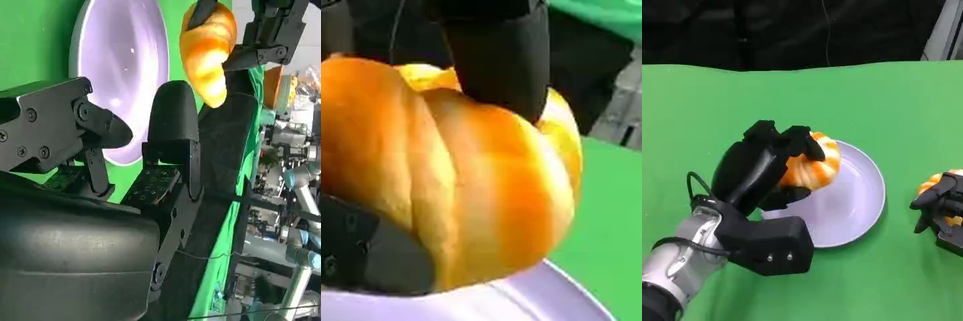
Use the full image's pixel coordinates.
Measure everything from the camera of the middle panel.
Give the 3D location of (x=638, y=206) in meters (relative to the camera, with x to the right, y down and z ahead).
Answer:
(0.115, 0.033, 0.466)

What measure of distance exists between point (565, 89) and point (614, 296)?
68.5cm

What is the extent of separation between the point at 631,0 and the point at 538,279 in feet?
2.465

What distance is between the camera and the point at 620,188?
0.484 m

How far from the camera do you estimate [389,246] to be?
115 mm

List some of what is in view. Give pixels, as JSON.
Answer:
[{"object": "bread", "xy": [437, 163]}]

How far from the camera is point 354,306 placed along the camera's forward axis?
0.834 ft

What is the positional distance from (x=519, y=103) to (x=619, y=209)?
32.0 cm

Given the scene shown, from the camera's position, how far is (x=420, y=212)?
0.125 meters

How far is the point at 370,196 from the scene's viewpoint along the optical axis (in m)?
0.118

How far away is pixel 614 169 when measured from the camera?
0.520m

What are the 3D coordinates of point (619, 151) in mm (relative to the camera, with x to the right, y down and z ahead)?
(124, -9, 569)

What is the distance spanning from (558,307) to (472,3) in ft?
0.596

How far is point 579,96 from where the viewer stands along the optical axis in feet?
3.299

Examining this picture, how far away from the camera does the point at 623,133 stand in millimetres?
1048
